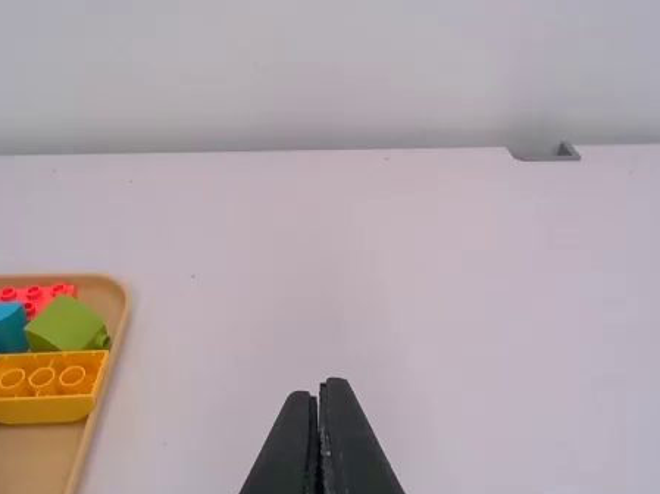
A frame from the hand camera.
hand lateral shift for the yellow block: 13.9 cm left
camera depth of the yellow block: 29.5 cm
